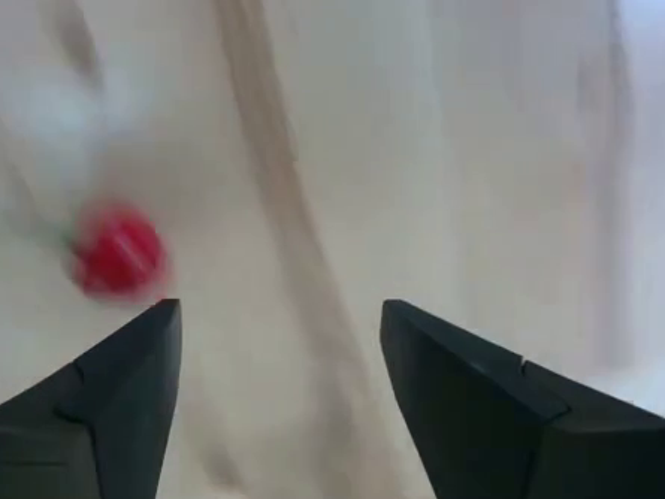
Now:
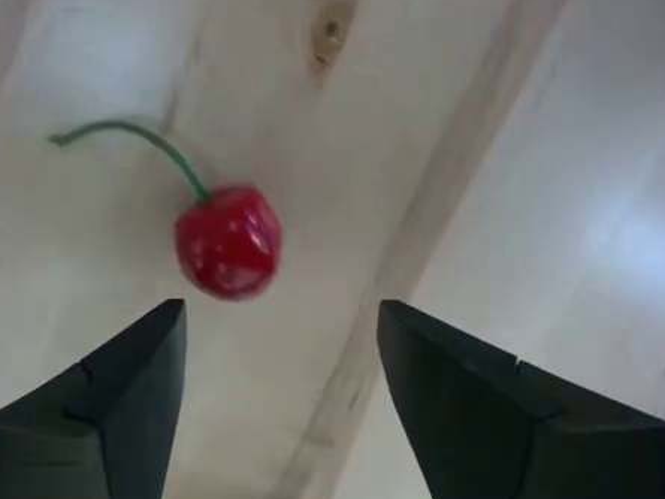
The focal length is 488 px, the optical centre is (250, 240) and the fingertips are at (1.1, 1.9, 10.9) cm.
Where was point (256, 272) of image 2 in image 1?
[148, 272]
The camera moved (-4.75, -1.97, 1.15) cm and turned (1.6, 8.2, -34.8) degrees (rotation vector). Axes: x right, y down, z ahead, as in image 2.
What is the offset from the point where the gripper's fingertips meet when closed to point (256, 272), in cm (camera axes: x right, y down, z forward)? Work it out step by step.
In image 1: (148, 272)
Lens distortion: small
With the camera's turn undone = (148, 272) rotated by (-1.6, -8.2, 34.8) degrees = (72, 199)
Shift in x = 72 - 256 = -184 px
Pixels from centre = 72 - 250 = -178 px
Depth = (focal length * move right - pixels from centre * move ahead) / shift = (488 * (-4.75) - (-178) * 1.15) / (-184) = (-2318 - (-204.7)) / (-184) = -2113.3 / (-184) = 11.5 cm
Right of the camera = (x - centre x) * depth / focal length = (256 - 250) * 11.5 / 488 = 0.1 cm
Down from the camera = (y - centre y) * depth / focal length = (272 - 240) * 11.5 / 488 = 0.8 cm
From the fingertips = (right, down, depth) - fingertips = (0.1, 0.8, 11.5) - (1.1, 1.9, 10.9) = (-1.0, -1.1, 0.6) cm
Would closing now pinch that exact spot? maybe
